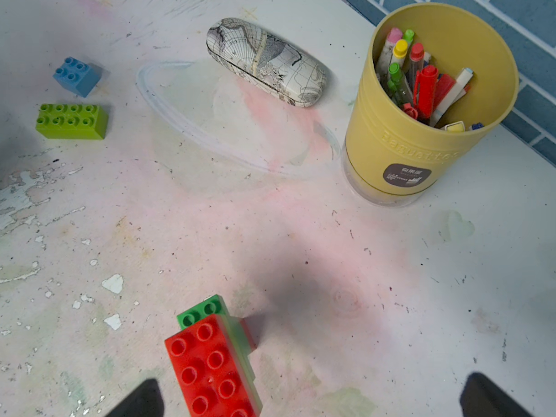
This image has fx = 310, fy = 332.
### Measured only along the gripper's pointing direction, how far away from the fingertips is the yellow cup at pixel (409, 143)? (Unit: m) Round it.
0.18 m

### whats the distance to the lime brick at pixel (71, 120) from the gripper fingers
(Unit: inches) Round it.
16 in

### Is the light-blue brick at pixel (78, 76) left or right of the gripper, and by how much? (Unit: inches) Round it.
left: 11 in

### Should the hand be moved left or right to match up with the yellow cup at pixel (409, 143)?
right

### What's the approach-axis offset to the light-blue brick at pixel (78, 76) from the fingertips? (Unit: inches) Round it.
13 in

